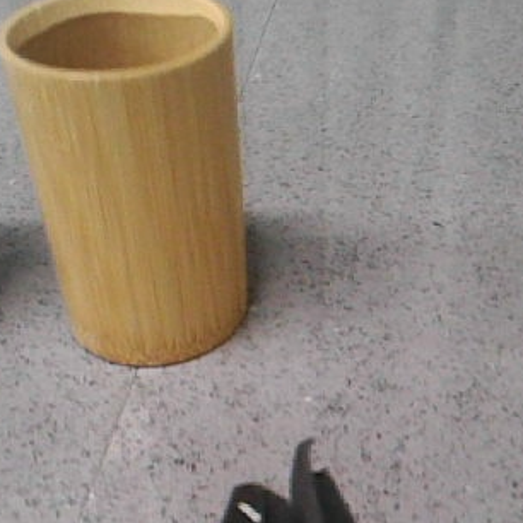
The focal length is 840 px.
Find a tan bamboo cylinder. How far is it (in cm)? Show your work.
Position in the image: (170, 223)
Opposite edges: (34, 181), (239, 168)
Apparent span = sqrt((239 - 34)^2 + (181 - 168)^2) = 205 px
True span: about 7.5 cm
Depth = focal length * true span / apparent span = 840 * 7.5 / 205 = 30.7 cm
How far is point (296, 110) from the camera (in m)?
0.515
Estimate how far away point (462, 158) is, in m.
0.465
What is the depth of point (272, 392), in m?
0.337
